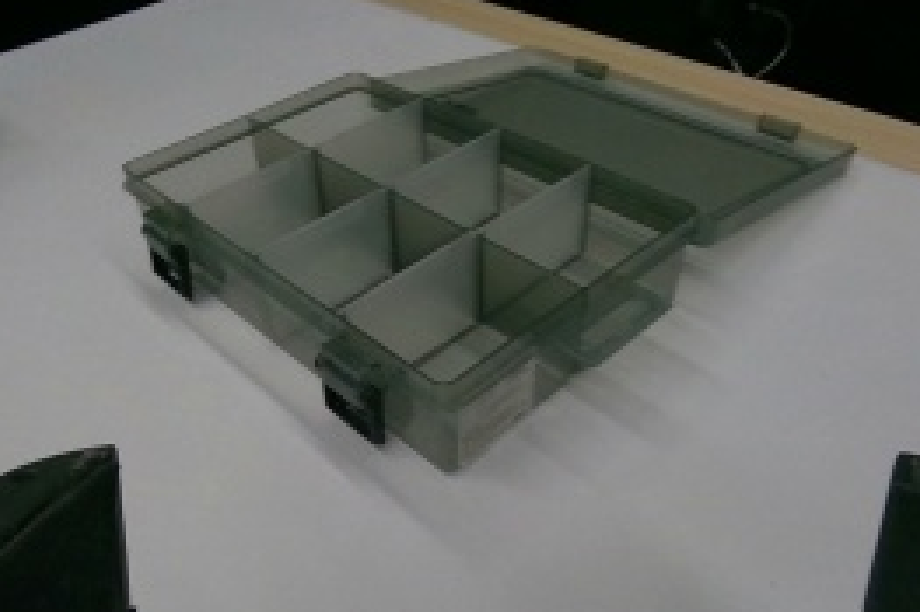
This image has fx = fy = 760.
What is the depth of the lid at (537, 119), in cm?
37.9
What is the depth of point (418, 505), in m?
0.238
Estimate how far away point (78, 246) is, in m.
0.358
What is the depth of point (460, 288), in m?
0.276
